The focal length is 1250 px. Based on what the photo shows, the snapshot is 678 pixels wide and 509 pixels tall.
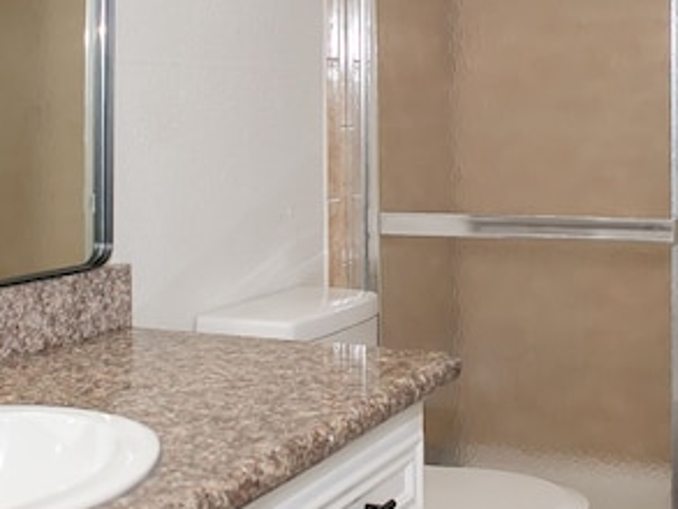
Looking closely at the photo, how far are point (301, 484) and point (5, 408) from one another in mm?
334

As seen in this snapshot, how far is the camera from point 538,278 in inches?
111

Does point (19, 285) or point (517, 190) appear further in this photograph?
point (517, 190)

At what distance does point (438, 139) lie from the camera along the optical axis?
2.89 meters

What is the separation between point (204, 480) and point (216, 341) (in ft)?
2.40

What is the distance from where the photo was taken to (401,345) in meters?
2.90

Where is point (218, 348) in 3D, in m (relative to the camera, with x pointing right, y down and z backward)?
(-0.17, 0.13, -1.77)

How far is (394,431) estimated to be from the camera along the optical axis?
1601 millimetres

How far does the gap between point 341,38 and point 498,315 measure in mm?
725

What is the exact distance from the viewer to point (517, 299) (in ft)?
9.30

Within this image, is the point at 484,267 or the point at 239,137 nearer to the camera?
the point at 239,137

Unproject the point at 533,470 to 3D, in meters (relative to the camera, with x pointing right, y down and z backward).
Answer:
(0.45, 0.50, -2.89)

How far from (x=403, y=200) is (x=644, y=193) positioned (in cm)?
54

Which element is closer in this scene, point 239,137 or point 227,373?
point 227,373

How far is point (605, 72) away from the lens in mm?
2733

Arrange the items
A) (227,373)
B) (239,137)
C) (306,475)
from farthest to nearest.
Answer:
1. (239,137)
2. (227,373)
3. (306,475)

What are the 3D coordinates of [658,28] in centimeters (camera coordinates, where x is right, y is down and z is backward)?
(68, -48, -269)

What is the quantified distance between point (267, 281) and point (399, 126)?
58 centimetres

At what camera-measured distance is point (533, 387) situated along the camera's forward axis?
285 cm

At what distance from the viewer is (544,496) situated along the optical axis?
2.37 m

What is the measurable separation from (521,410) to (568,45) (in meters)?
0.83

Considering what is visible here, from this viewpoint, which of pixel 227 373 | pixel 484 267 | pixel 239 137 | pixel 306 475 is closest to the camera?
pixel 306 475

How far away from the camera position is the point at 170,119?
2.16 meters
